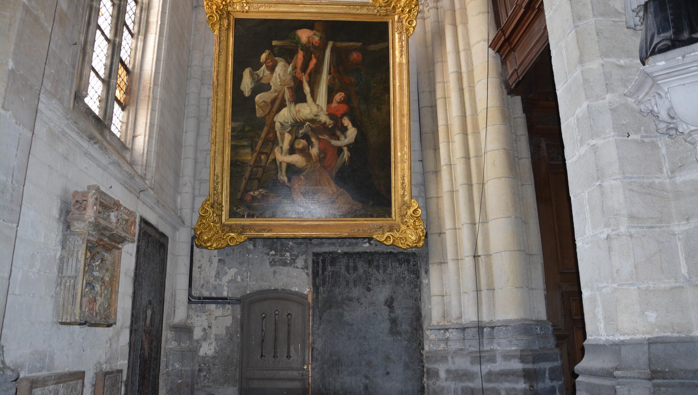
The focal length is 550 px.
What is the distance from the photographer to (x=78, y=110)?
4.70 meters

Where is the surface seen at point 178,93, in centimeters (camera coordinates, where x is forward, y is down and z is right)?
(804, -152, -248)

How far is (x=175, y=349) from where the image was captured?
286 inches

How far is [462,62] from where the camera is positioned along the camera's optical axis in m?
7.30

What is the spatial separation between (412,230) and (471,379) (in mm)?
2179

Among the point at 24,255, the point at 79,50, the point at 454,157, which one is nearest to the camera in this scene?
the point at 24,255

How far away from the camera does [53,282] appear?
414cm

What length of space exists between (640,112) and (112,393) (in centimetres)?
497

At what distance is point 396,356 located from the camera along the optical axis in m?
7.80

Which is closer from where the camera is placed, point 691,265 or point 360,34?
point 691,265

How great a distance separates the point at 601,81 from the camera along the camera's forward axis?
3.30 metres

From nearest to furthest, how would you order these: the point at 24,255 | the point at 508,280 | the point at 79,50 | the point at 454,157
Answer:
the point at 24,255 < the point at 79,50 < the point at 508,280 < the point at 454,157

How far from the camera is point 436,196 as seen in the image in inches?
316

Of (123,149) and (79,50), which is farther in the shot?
(123,149)

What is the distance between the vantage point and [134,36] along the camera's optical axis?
7090 mm

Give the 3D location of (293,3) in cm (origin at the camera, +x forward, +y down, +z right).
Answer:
(795, -279, -79)

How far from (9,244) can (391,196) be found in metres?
5.27

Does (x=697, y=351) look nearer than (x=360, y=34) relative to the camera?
Yes

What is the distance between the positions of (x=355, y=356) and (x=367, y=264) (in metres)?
1.32

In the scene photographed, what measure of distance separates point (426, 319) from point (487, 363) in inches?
69.9

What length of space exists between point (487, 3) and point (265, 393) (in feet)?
19.5

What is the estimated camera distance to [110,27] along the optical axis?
19.8 feet

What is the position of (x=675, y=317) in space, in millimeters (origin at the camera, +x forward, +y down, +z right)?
(2949, 642, 1741)
